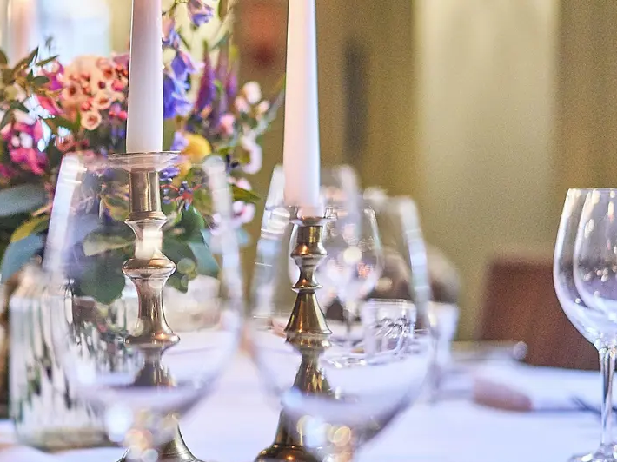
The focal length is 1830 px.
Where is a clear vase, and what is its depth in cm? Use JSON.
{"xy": [43, 378], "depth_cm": 145.7}
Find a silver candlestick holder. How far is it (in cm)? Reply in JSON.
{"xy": [148, 326], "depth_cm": 106.5}
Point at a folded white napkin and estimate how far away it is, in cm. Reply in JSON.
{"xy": [560, 389], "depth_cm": 164.7}
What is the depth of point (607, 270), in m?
1.33
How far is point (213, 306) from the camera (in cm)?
103.6
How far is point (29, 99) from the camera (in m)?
1.41
